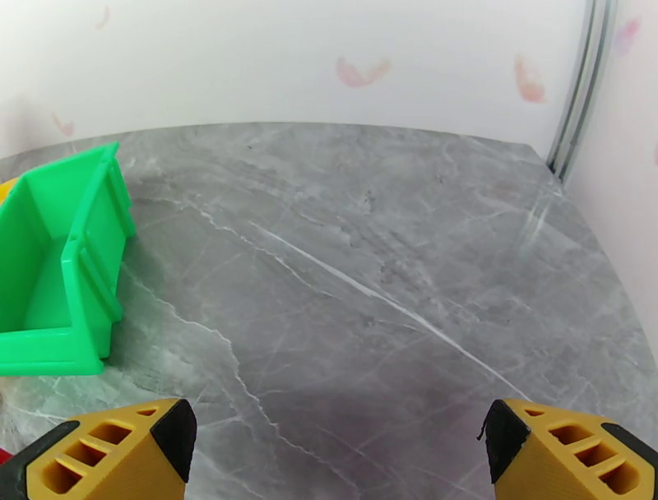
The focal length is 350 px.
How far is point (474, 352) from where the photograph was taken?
0.664 ft

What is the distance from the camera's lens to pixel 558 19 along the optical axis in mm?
287

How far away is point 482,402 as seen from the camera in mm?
177

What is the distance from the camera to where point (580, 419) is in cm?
6.6

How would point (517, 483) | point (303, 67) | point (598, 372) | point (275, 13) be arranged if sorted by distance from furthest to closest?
point (303, 67), point (275, 13), point (598, 372), point (517, 483)

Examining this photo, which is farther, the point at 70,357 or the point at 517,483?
the point at 70,357

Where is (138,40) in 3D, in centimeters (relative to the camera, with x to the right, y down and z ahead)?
(-26.4, -28.0, 33.0)

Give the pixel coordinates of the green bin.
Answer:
[57,271]

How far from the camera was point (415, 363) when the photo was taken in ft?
0.648

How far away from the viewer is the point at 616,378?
178 millimetres

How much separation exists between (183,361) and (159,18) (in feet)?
1.334

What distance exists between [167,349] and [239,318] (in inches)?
2.08

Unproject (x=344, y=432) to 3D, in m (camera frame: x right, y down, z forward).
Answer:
(0.003, 0.095, 0.166)

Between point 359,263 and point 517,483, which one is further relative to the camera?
point 359,263

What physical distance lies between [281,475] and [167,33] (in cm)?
47.2

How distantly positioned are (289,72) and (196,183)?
180 millimetres

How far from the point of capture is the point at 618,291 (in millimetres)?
239

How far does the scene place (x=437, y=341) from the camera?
0.208m
